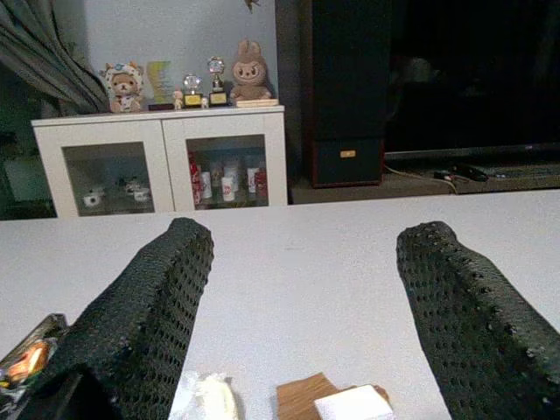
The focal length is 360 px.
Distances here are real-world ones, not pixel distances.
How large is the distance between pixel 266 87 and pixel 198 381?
1.23 metres

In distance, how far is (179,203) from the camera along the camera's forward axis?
113.4 cm

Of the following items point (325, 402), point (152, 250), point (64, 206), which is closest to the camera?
point (152, 250)

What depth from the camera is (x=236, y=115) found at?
1.06 meters

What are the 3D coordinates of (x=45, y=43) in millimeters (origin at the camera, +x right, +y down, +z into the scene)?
(-791, -544, 1218)

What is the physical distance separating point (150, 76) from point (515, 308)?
1.39m

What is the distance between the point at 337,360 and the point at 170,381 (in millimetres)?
255

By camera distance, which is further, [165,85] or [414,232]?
[165,85]

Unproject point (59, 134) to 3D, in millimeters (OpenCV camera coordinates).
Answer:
(-637, -201, 1039)

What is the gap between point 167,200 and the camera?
1.13 m

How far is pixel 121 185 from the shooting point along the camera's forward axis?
1137 mm

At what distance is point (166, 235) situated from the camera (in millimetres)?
91

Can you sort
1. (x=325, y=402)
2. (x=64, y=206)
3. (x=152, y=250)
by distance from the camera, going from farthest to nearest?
(x=64, y=206) → (x=325, y=402) → (x=152, y=250)

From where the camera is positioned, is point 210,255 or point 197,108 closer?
point 210,255

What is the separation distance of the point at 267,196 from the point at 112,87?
2.155 ft

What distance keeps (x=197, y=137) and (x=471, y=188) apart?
0.90 meters

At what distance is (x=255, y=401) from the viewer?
268 millimetres

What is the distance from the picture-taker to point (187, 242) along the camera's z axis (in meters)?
0.09

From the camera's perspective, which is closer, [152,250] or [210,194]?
[152,250]

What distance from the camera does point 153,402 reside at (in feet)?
0.22

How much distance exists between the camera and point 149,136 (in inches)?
41.81

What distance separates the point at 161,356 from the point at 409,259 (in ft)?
0.23

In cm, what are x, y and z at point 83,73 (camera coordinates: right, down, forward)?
(-69.8, -46.6, 127.6)
